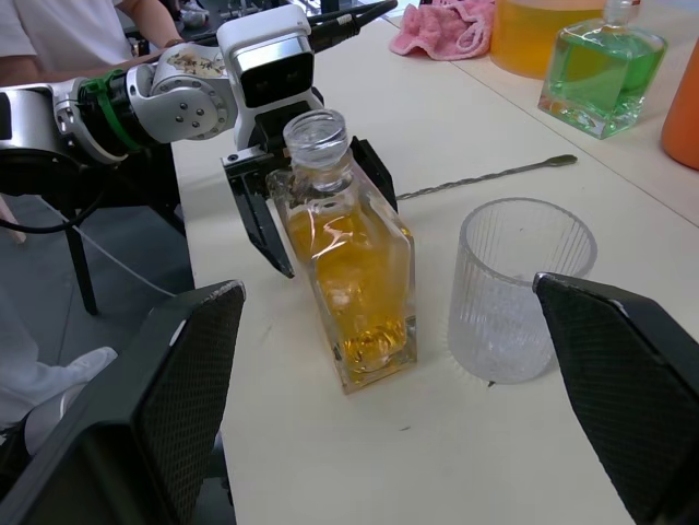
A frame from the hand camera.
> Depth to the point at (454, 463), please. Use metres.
0.235 metres
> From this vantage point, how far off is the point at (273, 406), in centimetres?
26.5 centimetres
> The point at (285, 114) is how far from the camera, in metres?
0.250 metres
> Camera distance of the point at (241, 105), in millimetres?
233 millimetres
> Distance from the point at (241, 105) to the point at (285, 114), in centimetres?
2.7 centimetres
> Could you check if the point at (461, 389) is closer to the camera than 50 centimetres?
yes
